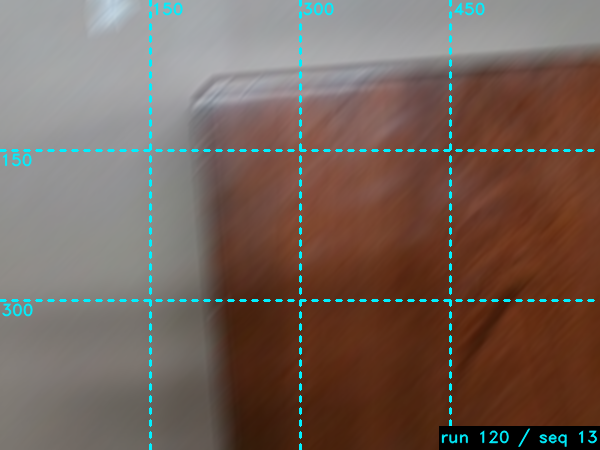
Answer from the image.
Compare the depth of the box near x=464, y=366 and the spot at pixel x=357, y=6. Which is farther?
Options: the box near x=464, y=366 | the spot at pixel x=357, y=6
the spot at pixel x=357, y=6
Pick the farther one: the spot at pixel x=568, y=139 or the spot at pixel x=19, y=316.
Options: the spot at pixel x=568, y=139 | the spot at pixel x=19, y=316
the spot at pixel x=19, y=316
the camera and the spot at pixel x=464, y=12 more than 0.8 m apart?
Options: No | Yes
No
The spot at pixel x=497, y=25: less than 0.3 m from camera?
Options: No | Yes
No
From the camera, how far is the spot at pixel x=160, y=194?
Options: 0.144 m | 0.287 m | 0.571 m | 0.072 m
0.571 m
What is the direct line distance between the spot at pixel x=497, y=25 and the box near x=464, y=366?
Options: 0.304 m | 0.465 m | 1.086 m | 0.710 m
0.304 m
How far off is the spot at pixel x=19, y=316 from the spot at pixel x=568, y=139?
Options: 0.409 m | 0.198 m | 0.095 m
0.409 m
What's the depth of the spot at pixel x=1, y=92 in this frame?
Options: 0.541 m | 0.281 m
0.541 m
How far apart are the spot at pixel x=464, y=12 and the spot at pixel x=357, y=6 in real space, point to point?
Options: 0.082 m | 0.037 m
0.082 m
